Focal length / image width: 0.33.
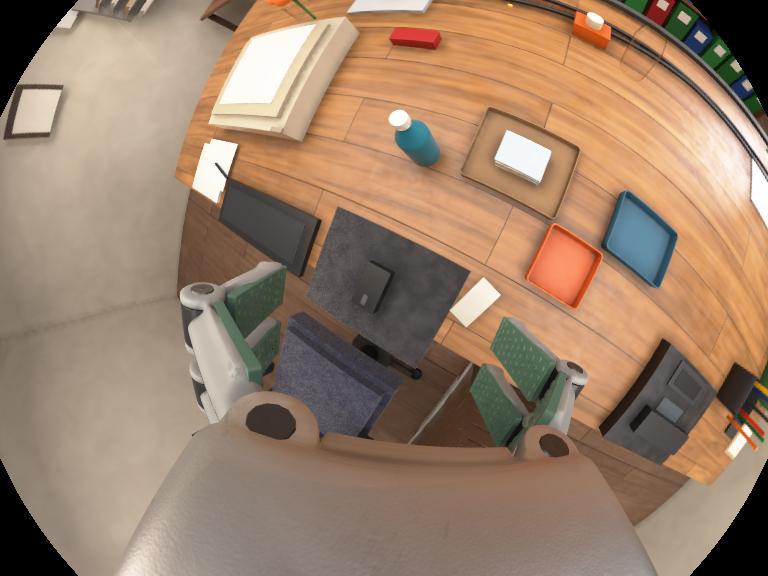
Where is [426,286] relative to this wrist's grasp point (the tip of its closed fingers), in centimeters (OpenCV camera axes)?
(9.1, -2.9, 42.6)

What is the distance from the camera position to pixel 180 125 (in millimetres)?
1664

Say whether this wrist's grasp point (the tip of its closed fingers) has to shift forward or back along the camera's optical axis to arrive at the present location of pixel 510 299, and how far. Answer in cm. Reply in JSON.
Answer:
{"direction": "forward", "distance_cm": 36.0}

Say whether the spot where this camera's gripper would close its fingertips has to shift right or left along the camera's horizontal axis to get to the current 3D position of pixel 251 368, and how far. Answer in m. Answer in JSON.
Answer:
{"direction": "left", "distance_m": 0.030}

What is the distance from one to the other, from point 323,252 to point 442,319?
0.345 meters

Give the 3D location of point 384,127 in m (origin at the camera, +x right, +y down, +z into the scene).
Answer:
(0.001, -0.390, 0.530)

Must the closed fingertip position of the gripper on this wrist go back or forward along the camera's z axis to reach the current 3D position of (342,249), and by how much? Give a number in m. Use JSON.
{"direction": "forward", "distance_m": 0.495}

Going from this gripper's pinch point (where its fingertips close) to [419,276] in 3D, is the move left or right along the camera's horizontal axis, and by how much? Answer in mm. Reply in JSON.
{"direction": "right", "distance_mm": 76}

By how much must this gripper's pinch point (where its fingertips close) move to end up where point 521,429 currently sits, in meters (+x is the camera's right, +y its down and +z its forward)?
(0.058, 0.037, -0.039)

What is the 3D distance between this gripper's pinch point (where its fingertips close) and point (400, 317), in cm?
46.5

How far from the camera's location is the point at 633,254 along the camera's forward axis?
351mm

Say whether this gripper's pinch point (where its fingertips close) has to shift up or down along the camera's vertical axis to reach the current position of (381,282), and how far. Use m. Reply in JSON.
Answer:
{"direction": "up", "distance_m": 0.037}

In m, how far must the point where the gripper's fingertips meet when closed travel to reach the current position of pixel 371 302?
0.450

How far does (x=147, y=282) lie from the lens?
2171 millimetres

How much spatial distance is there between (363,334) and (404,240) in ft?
0.844

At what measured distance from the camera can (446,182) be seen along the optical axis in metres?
0.500

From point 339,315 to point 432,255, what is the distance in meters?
0.289

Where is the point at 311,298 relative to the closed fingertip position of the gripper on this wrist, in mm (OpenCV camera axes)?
(-204, 4, 558)

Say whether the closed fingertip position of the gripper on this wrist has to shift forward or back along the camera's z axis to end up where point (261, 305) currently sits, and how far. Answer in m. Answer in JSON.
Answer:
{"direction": "back", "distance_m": 0.034}

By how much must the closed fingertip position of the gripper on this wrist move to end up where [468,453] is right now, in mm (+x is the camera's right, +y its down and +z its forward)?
(14, 7, -87)
